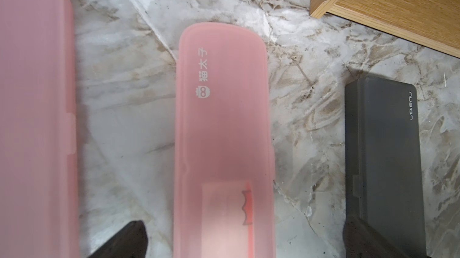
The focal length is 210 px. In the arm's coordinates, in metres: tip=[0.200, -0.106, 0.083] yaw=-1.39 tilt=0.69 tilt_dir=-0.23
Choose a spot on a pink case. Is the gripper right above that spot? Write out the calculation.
Pink case: pixel (225, 164)
Where the gripper would land: (220, 200)
Offset right in the image ≈ 0.003 m
Offset up in the image ≈ 0.024 m
Image right, in the arm's axes = (cos(yaw), sin(yaw)) = (cos(-1.39), sin(-1.39)) = (0.180, -0.984)
Image up, in the arm's axes = (-sin(yaw), cos(yaw)) = (0.984, 0.180)
Move = offset right · image right + offset up · image up = 0.003 · (0.180, -0.984) + 0.024 · (0.984, 0.180) = (0.024, 0.001) m
New position = tip + move = (0.200, -0.106) + (0.024, 0.001) = (0.224, -0.105) m
Length of the move = √(0.024² + 0.001²) = 0.024 m
Lined up (within 0.02 m)? 0.024 ≥ 0.02, so no
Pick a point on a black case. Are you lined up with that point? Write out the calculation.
Black case: pixel (384, 162)
Where the gripper would land: (220, 200)
Offset right in the image ≈ 0.148 m
Offset up in the image ≈ 0.023 m
Image right, in the arm's axes = (cos(yaw), sin(yaw)) = (cos(-1.39), sin(-1.39)) = (0.180, -0.984)
Image up, in the arm's axes = (-sin(yaw), cos(yaw)) = (0.984, 0.180)
Move = offset right · image right + offset up · image up = 0.148 · (0.180, -0.984) + 0.023 · (0.984, 0.180) = (0.049, -0.141) m
New position = tip + move = (0.200, -0.106) + (0.049, -0.141) = (0.249, -0.247) m
Length of the move = √(0.049² + (-0.141)²) = 0.149 m
Lined up (within 0.02 m)? 0.149 ≥ 0.02, so no
